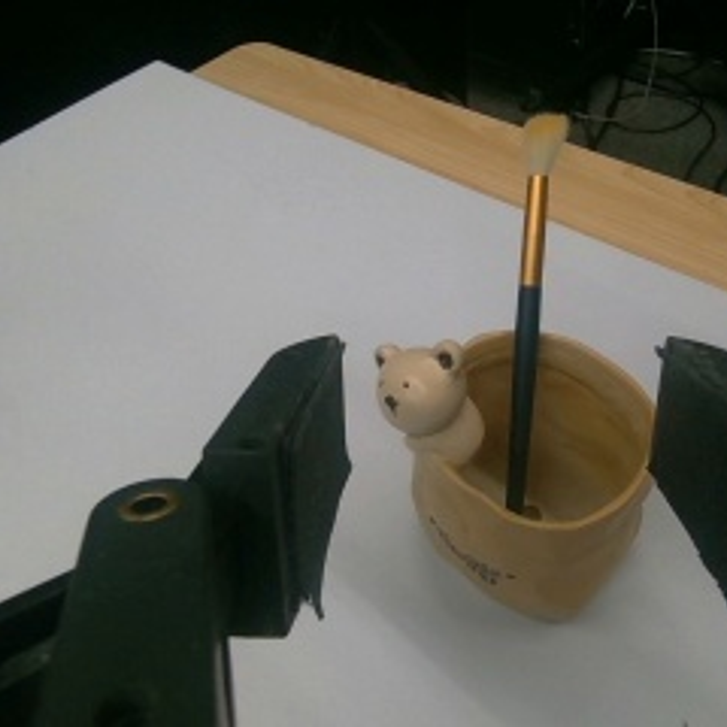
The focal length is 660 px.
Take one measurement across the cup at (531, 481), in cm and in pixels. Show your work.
True size ≈ 8.9 cm
Edge pixels: (484, 589), (590, 351)
Size in pixels = √((590 − 484)² + (589 − 351)²) = 261 px
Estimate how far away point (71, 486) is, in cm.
30.0
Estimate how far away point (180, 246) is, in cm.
40.1
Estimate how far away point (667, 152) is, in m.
1.526
